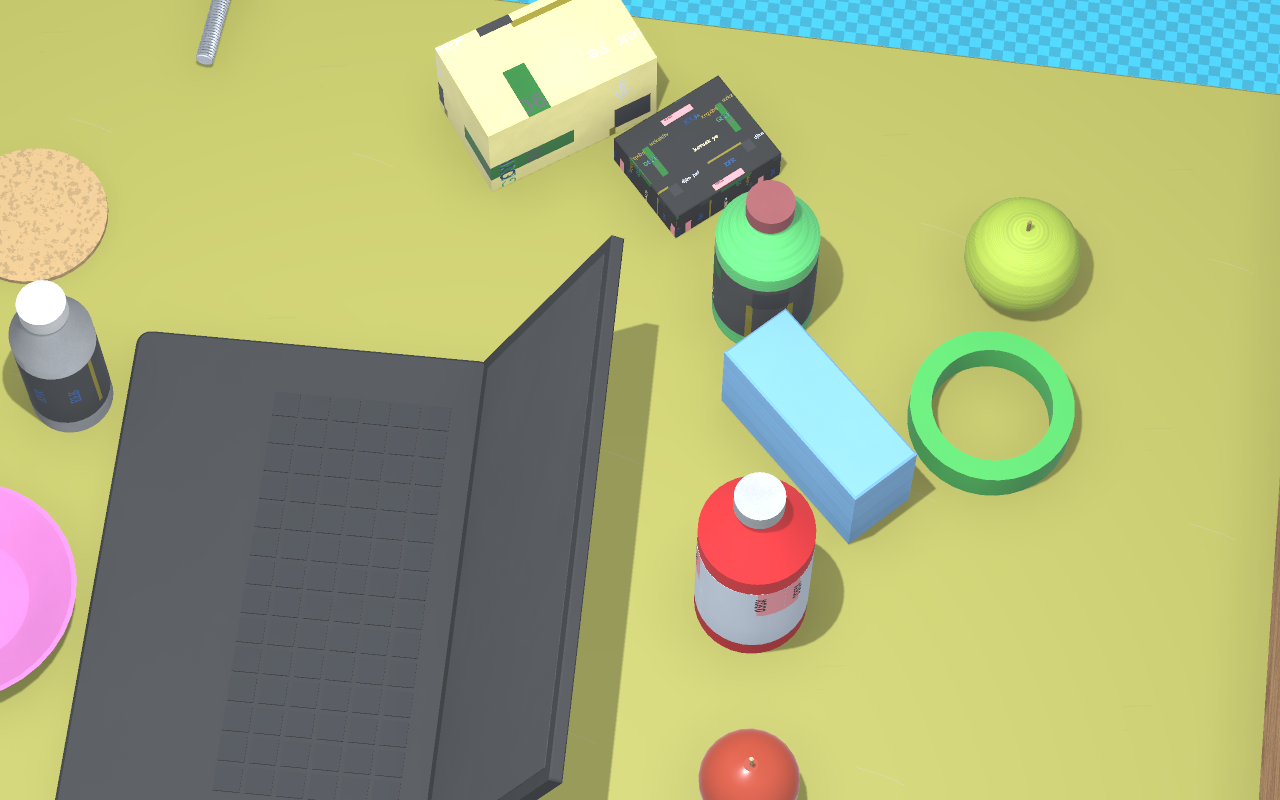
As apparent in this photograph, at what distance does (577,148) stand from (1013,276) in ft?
0.993

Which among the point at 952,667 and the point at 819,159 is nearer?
the point at 952,667

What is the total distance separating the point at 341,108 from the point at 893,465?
457mm

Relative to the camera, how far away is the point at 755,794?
2.017 metres

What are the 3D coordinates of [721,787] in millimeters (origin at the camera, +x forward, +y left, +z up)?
(2021, -48, -227)

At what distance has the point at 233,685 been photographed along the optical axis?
6.839 feet

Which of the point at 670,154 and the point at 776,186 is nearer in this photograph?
the point at 776,186

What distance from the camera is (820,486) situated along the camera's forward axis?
2.115 m

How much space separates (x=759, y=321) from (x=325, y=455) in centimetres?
28.3

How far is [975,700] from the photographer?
2097 millimetres

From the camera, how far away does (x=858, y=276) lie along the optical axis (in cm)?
221.7

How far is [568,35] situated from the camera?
86.81 inches

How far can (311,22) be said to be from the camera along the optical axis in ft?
7.529

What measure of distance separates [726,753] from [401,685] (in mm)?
206

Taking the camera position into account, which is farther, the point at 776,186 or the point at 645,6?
the point at 645,6

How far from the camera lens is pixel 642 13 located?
10.354ft

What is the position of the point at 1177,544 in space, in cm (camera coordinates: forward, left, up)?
(214.0, -33.3, -9.0)
